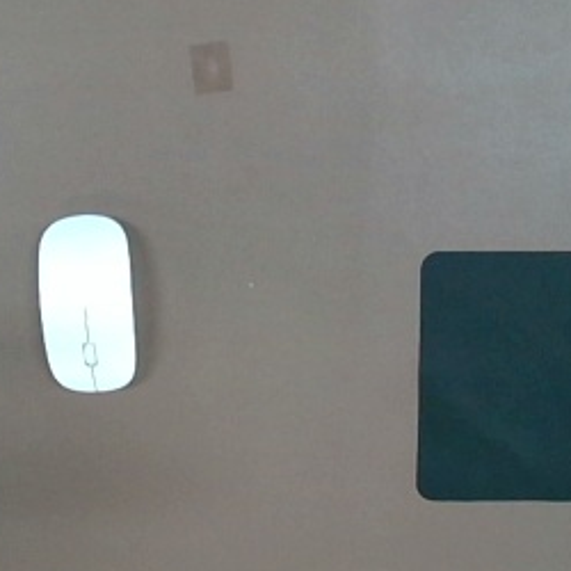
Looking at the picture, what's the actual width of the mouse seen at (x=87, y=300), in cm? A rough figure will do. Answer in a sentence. The real-world width of the mouse seen at (x=87, y=300) is close to 6cm.
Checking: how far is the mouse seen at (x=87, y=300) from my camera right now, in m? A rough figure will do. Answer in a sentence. The z-distance from the camera to the mouse seen at (x=87, y=300) is 0.56m.
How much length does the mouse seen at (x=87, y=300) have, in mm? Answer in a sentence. The length of the mouse seen at (x=87, y=300) is about 113mm.
